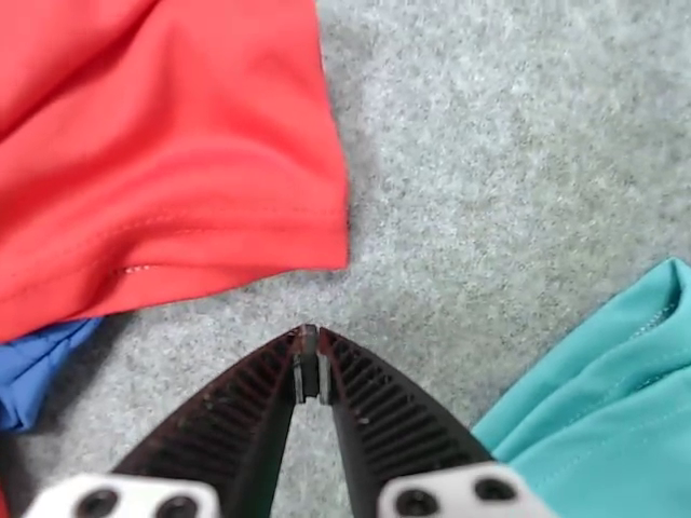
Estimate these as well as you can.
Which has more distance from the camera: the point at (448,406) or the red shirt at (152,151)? the point at (448,406)
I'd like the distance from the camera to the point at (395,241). 14.8 centimetres
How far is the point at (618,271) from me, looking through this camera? 14.9 centimetres
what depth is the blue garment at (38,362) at 13.1 centimetres
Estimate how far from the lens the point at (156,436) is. 8.8 centimetres
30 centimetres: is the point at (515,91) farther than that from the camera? no
